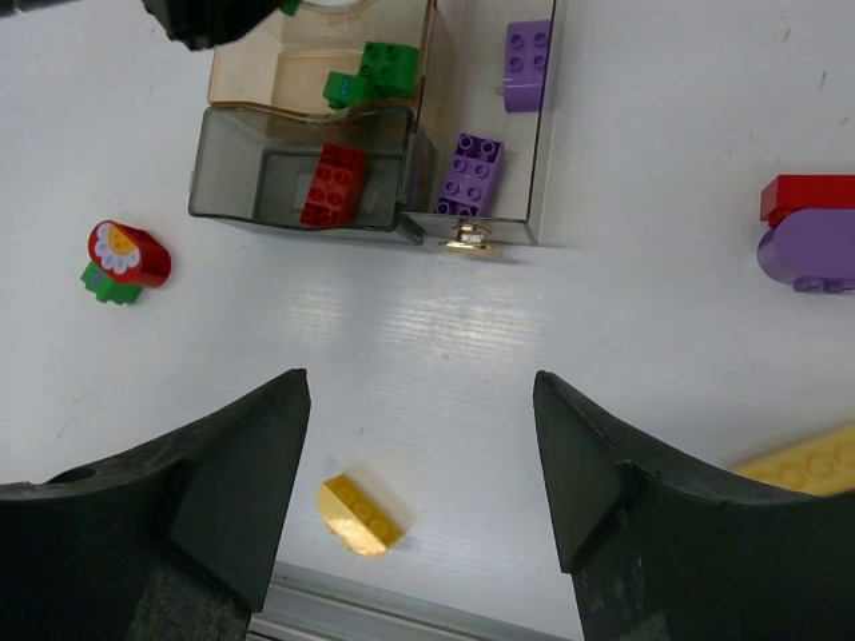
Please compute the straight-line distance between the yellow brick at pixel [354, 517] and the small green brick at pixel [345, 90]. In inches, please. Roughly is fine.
Somewhere around 12 inches.

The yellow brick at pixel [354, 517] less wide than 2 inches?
Yes.

